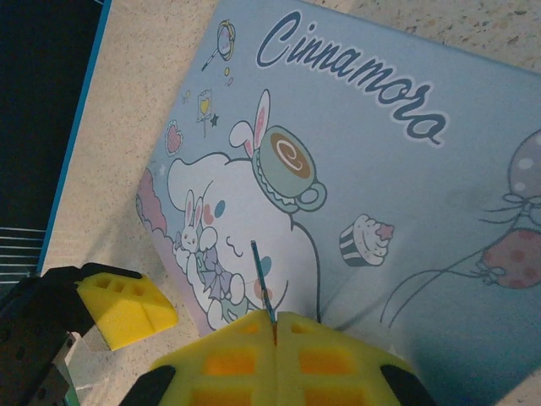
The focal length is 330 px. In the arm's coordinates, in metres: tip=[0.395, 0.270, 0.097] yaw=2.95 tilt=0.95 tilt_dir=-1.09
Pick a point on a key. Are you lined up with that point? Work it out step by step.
Key: pixel (262, 280)
Where the gripper would land, going straight down: (298, 325)
Gap right in the image: about -0.014 m
Gap up in the image: about 0.015 m
Image right, in the arm's axes = (cos(yaw), sin(yaw)) = (cos(2.95), sin(2.95)) = (-0.982, 0.190)
Image up, in the arm's axes = (-sin(yaw), cos(yaw)) = (-0.190, -0.982)
Move = gap right * image right + gap up * image up = -0.014 * (-0.982, 0.190) + 0.015 * (-0.190, -0.982) = (0.011, -0.017) m
Target = tip + move = (0.395, 0.270) + (0.011, -0.017) = (0.406, 0.253) m
Distance to move = sqrt(0.011^2 + (-0.017)^2) = 0.02025 m
Lined up (within 0.02 m)? 0.02025 >= 0.02, so no
